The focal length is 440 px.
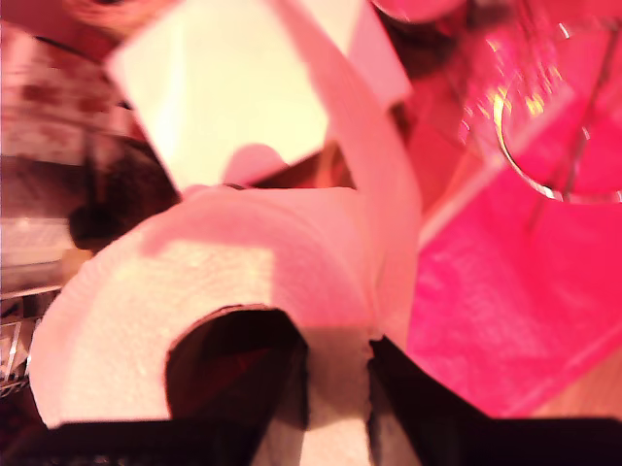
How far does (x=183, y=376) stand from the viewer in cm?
13.2

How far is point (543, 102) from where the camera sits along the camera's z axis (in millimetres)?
353

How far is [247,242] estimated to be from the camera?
0.122 metres

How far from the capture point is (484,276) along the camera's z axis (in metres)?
0.374

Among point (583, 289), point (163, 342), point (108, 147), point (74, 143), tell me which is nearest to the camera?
point (163, 342)

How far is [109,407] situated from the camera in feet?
0.415

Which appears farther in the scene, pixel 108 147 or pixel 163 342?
pixel 108 147

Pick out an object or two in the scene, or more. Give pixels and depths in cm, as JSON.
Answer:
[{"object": "toilet paper roll", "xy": [334, 358], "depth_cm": 11.9}]

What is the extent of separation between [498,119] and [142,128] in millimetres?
313

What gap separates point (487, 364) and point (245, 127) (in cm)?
28.8

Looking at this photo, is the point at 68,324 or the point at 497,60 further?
the point at 497,60

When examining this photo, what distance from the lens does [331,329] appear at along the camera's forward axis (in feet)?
0.390

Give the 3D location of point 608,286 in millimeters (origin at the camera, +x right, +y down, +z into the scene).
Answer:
(225, 38, 341)

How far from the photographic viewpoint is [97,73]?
0.446m

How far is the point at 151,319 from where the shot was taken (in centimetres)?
12.5

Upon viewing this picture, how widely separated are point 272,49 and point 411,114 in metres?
0.132

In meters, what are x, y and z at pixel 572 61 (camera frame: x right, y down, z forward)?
(0.199, -0.138, 0.344)
